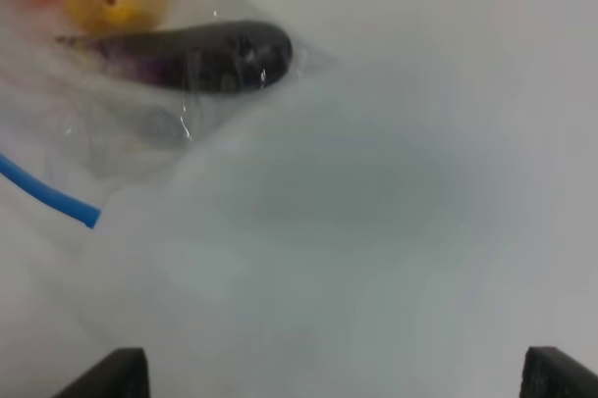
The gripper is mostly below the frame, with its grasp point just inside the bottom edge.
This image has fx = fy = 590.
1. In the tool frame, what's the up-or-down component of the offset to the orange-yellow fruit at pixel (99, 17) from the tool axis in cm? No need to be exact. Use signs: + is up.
6
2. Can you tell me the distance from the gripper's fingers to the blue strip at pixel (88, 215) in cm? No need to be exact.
22
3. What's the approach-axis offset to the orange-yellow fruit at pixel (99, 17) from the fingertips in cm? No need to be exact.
39
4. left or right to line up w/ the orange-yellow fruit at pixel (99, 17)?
left
